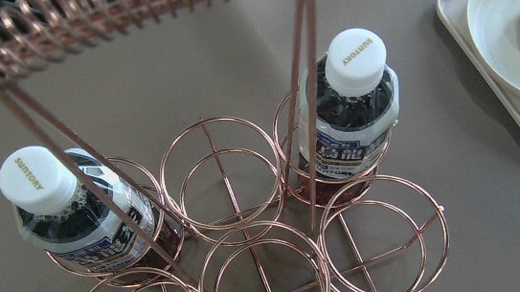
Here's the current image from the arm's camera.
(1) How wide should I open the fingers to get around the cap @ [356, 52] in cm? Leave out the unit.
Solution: 3.0
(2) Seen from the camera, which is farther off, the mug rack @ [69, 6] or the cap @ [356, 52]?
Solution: cap
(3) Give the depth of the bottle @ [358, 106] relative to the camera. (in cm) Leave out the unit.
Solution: 25.1
